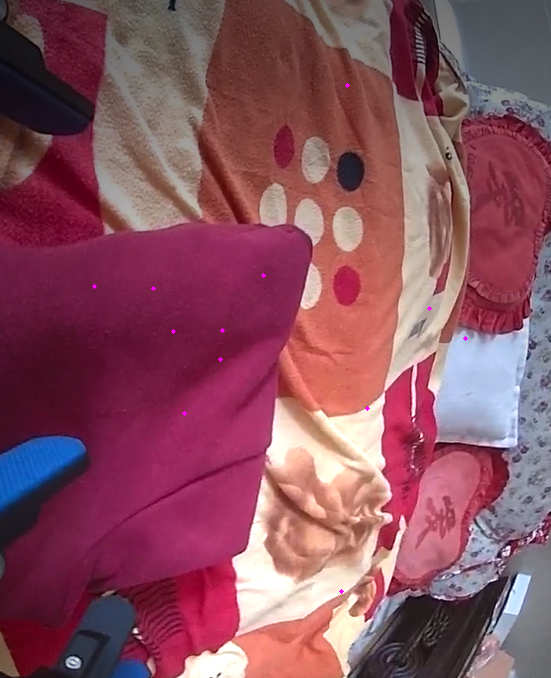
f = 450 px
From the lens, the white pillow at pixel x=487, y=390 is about 0.851 metres away.
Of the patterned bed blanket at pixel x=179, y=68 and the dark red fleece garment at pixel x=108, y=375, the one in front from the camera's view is the dark red fleece garment.
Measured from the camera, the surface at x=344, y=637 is 0.616 metres away.
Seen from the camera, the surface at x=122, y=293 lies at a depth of 0.173 metres.
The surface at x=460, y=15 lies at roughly 1.064 metres from the camera.
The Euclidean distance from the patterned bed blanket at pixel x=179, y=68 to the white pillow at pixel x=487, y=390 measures 0.840 metres.
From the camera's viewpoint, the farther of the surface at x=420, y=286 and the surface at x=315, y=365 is the surface at x=420, y=286.
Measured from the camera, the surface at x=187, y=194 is 0.265 metres away.
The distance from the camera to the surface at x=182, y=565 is 0.232 metres.
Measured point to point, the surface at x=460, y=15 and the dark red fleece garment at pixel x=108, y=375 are 1.515 metres apart.
